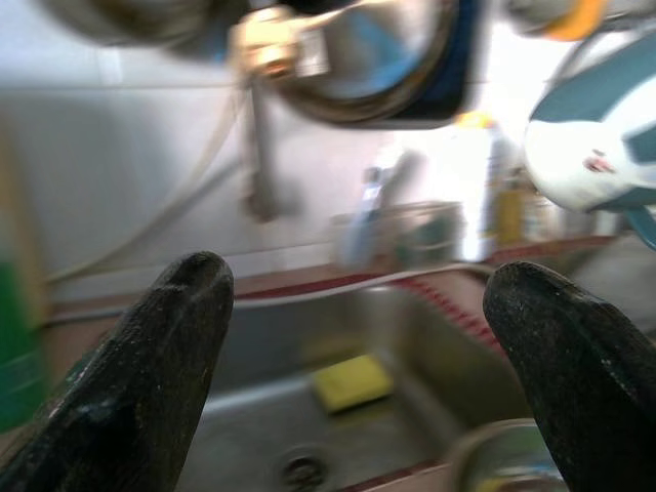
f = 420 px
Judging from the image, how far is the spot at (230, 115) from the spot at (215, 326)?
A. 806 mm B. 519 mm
B.
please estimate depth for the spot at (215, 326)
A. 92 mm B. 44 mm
A.
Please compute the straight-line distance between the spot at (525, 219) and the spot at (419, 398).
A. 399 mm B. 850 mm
A.
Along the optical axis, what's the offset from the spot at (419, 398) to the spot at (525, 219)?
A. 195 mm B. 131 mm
A.
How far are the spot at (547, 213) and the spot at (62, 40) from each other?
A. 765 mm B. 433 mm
A.
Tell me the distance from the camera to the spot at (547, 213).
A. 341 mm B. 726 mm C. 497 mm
B.
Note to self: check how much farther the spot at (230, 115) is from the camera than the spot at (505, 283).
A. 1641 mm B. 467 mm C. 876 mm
B.
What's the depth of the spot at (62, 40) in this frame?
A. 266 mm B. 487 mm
B.
